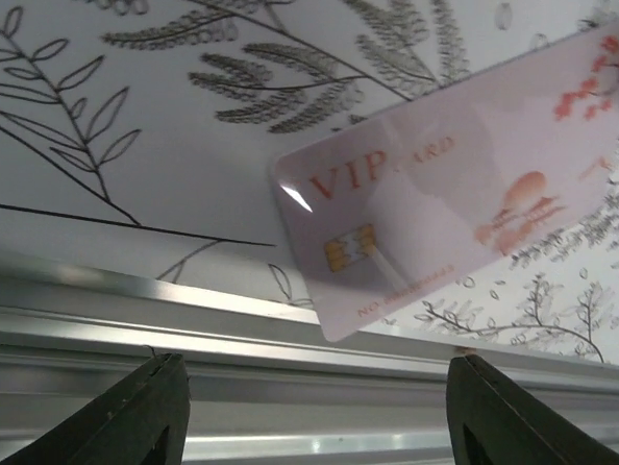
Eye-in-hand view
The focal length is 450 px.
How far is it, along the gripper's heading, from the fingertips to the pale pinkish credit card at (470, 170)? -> 2.2 centimeters
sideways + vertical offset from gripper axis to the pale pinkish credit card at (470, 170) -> Right by 3.3 centimeters, up by 3.8 centimeters
